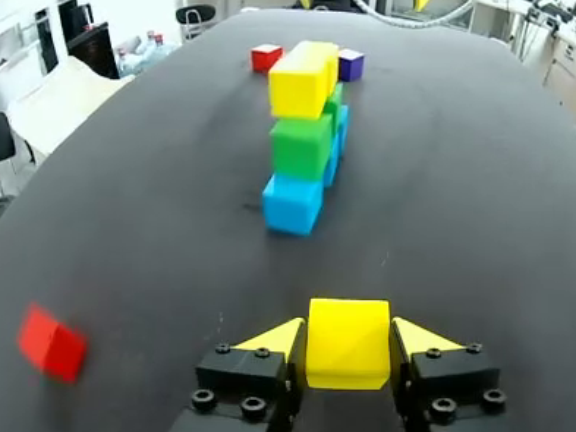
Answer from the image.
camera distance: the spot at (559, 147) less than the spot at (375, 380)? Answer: nope
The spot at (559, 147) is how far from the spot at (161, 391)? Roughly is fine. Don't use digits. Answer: four hundred forty-four millimetres
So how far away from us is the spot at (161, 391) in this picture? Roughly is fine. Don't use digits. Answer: one hundred thirty-eight millimetres
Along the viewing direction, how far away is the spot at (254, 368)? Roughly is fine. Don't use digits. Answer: seventy-four millimetres
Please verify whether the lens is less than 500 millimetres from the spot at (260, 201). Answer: yep
